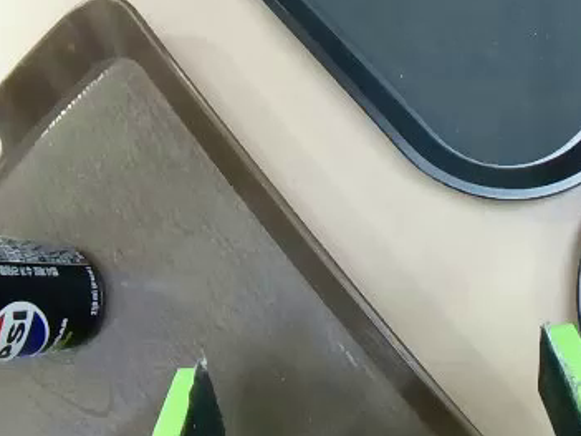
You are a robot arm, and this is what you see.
What is the Euclidean distance between the surface at (290, 171) and the surface at (260, 7) (cm)?
Answer: approx 7.8 centimetres
distance from camera to the surface at (338, 234) (cm)?
Answer: About 24.8 centimetres from the camera.
I want the one farther from the camera, the surface at (452, 406) or the surface at (260, 7).
Answer: I think the surface at (260, 7).
What's the z-distance of the surface at (312, 128) from the camera (cm)?
Answer: Looks like 25.3 centimetres.
What's the z-distance of the surface at (401, 244) from the camera (cm)?
Answer: That's 24.1 centimetres.
